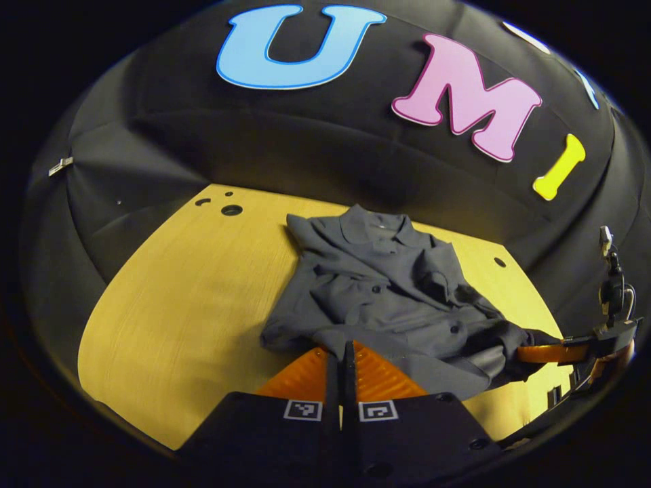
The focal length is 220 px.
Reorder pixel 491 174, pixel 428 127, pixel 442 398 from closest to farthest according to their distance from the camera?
1. pixel 442 398
2. pixel 428 127
3. pixel 491 174

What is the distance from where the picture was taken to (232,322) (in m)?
0.27

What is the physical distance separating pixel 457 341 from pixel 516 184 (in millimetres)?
547

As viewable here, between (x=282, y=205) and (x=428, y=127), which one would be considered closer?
(x=428, y=127)

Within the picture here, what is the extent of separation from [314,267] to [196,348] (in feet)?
0.77

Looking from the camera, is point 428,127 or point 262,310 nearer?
point 262,310

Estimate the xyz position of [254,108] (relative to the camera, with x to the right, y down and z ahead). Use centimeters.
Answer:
(-16.2, -33.6, 37.2)

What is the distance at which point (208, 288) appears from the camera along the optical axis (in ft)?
1.01

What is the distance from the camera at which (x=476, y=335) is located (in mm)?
257

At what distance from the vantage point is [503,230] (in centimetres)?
59.3

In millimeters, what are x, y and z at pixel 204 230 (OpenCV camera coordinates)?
(-268, -34, 427)

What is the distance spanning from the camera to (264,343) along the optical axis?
9.62 inches

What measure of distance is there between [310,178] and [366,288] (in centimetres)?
36.4

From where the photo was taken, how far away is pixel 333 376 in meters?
0.09

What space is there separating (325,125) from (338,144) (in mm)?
60

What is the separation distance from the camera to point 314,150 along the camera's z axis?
464 mm

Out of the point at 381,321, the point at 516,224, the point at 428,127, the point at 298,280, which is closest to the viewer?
the point at 381,321

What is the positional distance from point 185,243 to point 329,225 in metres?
0.34

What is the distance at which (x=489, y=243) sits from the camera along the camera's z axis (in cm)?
65.3

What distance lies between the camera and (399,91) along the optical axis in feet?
1.05

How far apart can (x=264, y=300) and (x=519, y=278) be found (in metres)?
0.79

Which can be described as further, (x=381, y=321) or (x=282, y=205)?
(x=282, y=205)

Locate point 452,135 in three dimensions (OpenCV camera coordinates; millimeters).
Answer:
(282, -284, 374)
